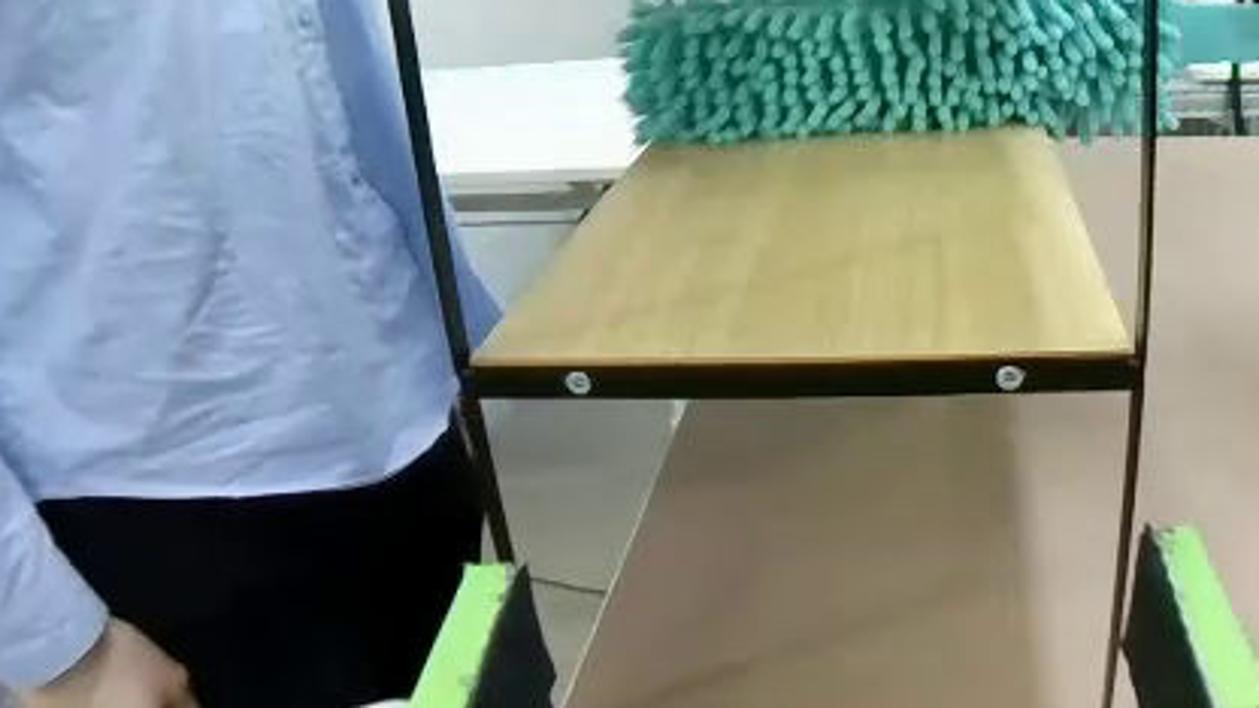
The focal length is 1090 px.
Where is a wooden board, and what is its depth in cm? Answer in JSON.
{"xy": [851, 249], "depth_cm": 38.5}
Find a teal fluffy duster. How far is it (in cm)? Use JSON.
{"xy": [933, 46], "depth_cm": 49.7}
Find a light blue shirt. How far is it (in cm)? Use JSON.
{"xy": [104, 225], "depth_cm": 41.1}
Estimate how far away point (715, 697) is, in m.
0.40
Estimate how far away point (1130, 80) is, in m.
0.48
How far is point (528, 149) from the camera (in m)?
1.17
